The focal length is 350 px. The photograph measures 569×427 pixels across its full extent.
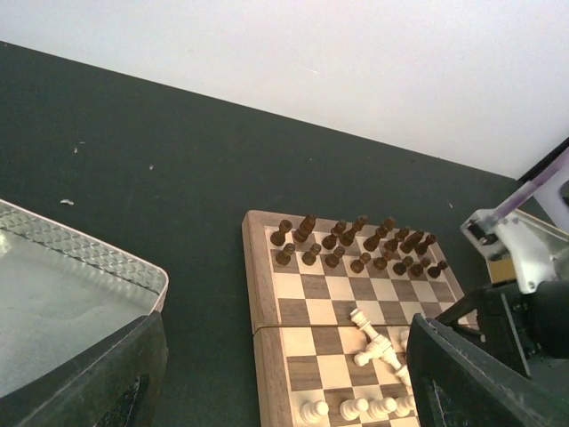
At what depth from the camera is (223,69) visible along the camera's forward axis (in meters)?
0.578

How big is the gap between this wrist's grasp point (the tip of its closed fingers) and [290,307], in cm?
25.9

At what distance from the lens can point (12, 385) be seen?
25.0 centimetres

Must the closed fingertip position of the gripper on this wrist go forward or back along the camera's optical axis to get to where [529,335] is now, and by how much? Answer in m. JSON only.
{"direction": "forward", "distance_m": 0.156}

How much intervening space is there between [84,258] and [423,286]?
38.2cm

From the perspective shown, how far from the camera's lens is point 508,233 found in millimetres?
277

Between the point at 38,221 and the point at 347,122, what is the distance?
0.549 meters

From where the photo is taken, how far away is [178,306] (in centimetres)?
33.3

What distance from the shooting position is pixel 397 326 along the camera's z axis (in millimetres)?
382

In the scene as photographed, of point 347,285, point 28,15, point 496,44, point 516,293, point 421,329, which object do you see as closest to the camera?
point 421,329

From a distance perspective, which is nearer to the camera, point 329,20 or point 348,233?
point 348,233

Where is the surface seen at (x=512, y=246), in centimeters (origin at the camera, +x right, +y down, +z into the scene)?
(17.7, 2.4, 27.0)

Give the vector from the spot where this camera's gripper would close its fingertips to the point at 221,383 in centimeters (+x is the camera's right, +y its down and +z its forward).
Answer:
(-5.7, 11.4, 20.7)

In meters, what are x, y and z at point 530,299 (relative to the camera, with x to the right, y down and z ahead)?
(0.184, 0.063, 0.260)

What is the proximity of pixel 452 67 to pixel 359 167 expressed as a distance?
251 mm

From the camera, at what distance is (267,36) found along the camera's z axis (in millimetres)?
544

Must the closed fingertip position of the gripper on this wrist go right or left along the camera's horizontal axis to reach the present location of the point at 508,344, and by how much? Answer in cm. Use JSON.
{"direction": "right", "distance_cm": 16.0}

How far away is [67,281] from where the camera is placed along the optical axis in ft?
1.008

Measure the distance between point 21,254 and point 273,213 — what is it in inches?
9.93

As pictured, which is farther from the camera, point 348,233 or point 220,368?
point 348,233

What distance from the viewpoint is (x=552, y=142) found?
0.795m

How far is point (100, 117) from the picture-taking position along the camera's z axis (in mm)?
457

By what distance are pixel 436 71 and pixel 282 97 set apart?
0.927 feet

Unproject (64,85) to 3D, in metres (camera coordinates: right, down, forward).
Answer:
(-0.305, -0.179, 0.473)

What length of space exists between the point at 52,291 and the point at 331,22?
1.697 ft

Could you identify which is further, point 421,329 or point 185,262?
point 185,262

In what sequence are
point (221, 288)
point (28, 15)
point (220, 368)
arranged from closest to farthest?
1. point (220, 368)
2. point (221, 288)
3. point (28, 15)
